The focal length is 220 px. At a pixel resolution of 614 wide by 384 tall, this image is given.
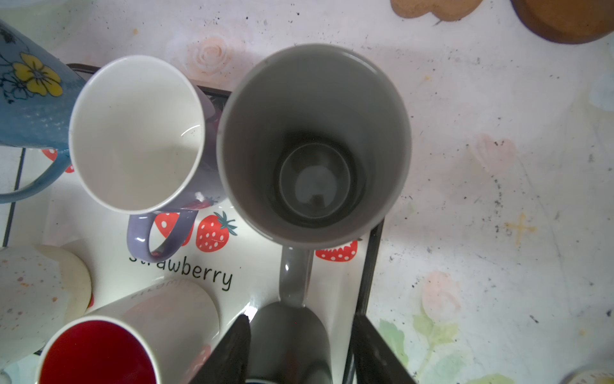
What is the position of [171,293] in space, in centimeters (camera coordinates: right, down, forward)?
(-10.8, 7.0, 17.9)

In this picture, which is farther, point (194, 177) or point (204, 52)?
point (204, 52)

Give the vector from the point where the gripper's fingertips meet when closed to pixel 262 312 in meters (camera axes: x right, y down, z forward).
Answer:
(-0.033, 0.039, 0.094)

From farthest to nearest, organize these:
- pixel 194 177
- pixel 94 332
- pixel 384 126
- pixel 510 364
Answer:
1. pixel 510 364
2. pixel 94 332
3. pixel 194 177
4. pixel 384 126

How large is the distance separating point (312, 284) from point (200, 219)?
124 mm

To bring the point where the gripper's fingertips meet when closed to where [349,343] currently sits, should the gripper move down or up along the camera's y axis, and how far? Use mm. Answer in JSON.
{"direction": "down", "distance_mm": 69}

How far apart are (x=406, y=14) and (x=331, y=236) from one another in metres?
0.224

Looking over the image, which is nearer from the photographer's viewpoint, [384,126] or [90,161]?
[384,126]

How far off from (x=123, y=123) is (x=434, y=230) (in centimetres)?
26.5

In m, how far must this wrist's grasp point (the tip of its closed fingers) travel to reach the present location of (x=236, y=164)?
0.074

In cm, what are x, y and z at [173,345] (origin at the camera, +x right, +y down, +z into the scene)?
(-8.4, 8.8, 14.2)

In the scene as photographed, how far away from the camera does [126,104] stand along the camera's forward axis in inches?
5.92

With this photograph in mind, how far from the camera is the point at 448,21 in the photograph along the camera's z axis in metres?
0.199

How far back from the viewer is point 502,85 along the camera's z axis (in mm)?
194

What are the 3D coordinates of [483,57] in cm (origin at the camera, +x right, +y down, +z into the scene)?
(16.7, -12.4, 19.6)

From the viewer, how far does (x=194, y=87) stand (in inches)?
4.87

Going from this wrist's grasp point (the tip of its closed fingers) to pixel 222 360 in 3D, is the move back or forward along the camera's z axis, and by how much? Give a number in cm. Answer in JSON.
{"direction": "back", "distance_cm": 2.7}

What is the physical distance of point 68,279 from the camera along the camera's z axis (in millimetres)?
195

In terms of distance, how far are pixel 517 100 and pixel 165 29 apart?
1.136 feet

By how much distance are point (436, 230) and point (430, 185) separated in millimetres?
39

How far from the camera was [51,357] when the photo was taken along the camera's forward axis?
0.441 feet

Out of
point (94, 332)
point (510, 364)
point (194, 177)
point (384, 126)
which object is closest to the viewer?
point (384, 126)

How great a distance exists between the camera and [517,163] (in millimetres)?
191

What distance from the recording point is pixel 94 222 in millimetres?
222

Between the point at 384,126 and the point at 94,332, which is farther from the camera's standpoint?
the point at 94,332

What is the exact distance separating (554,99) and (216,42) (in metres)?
0.318

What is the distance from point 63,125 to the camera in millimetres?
175
